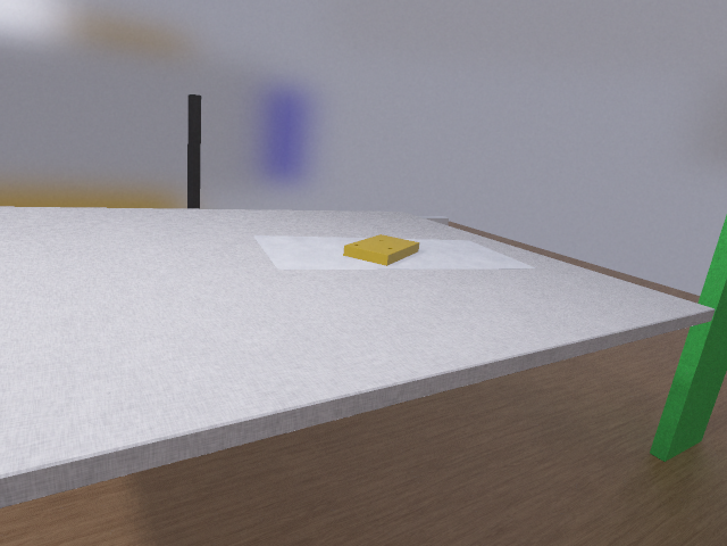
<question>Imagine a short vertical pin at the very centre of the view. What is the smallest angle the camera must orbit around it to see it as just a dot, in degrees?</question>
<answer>74</answer>
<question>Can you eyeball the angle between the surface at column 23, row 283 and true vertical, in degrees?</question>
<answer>90</answer>
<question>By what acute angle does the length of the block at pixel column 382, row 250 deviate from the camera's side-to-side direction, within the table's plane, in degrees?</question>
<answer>63</answer>
